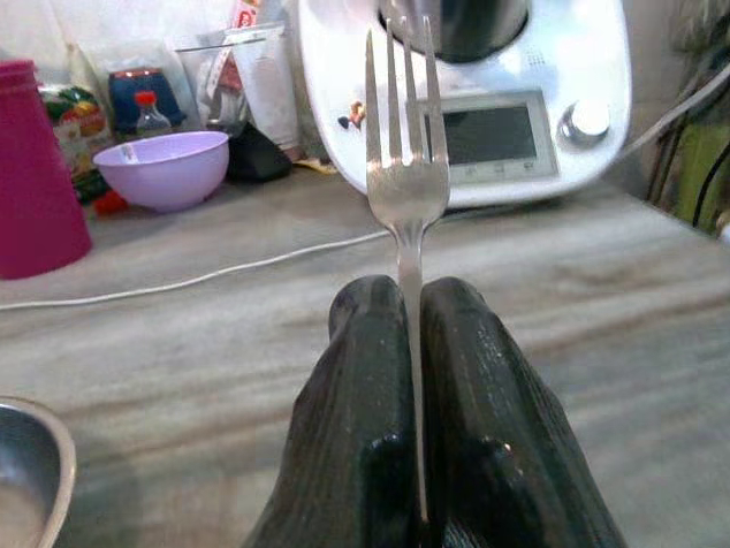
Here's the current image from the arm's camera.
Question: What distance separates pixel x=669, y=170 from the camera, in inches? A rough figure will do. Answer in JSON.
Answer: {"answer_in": 27}

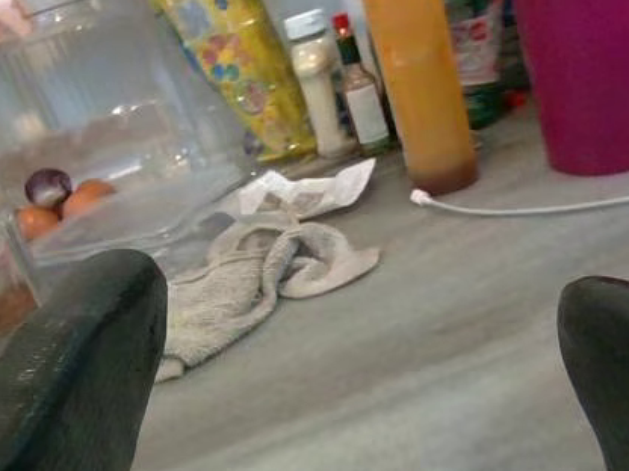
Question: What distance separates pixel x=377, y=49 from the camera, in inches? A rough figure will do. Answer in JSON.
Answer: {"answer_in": 16}

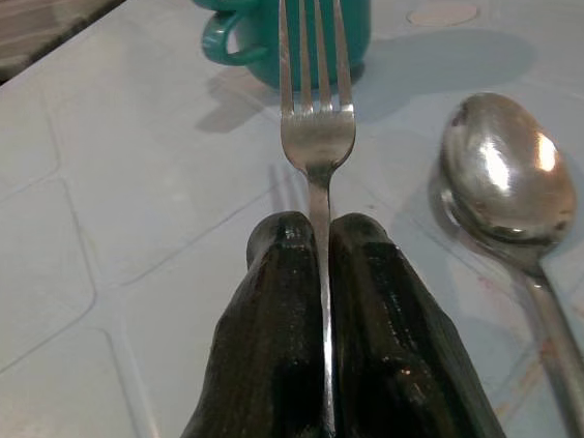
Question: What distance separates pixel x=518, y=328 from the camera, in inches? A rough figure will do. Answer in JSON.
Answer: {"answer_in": 4}

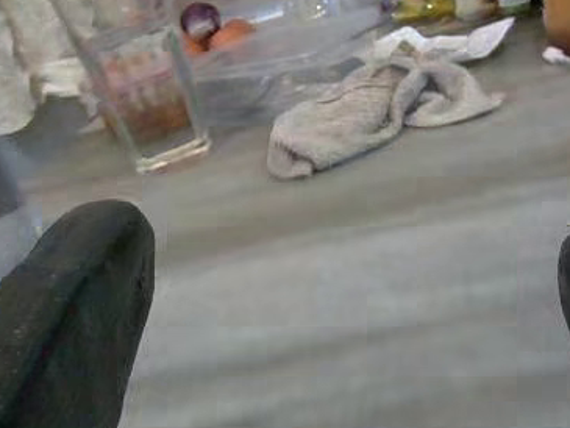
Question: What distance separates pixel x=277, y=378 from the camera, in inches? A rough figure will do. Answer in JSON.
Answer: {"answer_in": 9}

